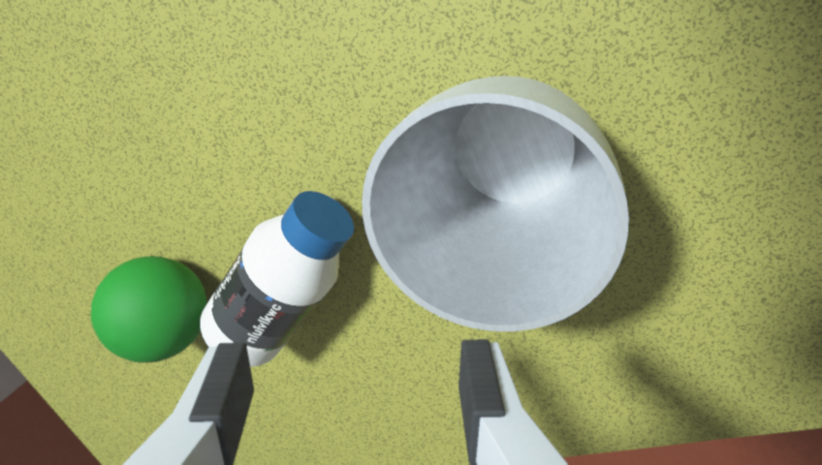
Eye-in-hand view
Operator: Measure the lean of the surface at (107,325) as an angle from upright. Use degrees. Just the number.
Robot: 69
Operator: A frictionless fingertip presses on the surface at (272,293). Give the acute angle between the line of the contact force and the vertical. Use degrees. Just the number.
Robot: 7
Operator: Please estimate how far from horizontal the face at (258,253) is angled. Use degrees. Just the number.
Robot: 45
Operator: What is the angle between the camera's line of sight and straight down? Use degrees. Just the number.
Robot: 33
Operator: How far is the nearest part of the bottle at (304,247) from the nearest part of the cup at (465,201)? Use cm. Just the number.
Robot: 4.1
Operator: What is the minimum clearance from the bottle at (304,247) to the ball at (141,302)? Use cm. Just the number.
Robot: 0.5
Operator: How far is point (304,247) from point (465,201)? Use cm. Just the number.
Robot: 7.2
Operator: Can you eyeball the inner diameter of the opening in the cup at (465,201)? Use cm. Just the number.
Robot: 7.8
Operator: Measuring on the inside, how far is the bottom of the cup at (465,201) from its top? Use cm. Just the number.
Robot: 6.8
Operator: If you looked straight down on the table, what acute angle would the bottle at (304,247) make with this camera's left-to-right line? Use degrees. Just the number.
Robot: 55
